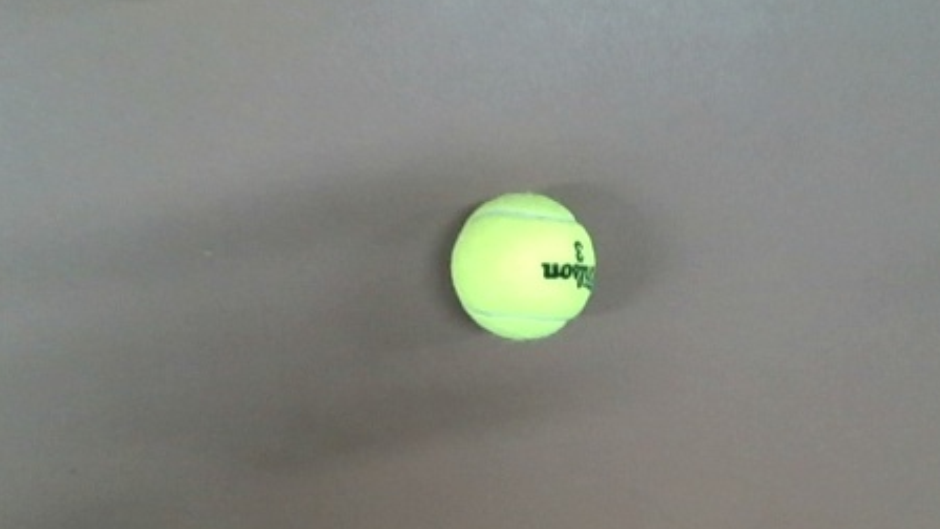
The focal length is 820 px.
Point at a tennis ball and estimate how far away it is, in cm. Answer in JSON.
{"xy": [523, 261], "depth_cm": 36.1}
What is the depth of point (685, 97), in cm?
39.2
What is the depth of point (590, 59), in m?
0.39
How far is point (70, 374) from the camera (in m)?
0.44
